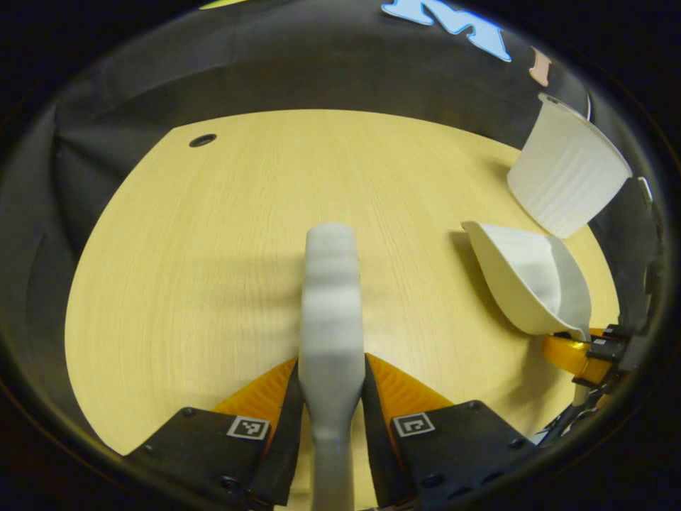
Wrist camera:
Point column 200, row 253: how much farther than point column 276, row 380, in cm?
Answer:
about 12.6 cm
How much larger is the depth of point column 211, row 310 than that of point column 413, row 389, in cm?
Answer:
about 10.2 cm
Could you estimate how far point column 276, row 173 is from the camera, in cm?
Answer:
about 30.9 cm
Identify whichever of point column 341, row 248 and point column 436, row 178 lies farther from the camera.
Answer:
point column 436, row 178
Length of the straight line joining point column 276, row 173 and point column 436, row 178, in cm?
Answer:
about 27.1 cm
